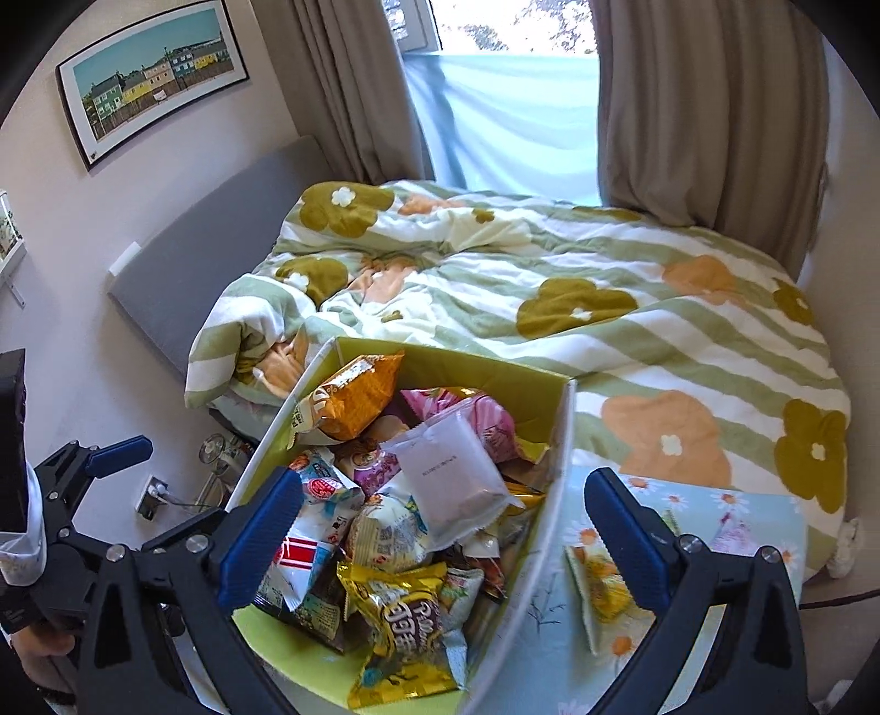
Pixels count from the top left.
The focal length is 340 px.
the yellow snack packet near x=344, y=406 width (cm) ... 5.3
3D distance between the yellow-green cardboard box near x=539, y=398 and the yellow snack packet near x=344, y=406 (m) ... 0.176
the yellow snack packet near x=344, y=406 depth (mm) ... 276
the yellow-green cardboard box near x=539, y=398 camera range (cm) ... 30.7
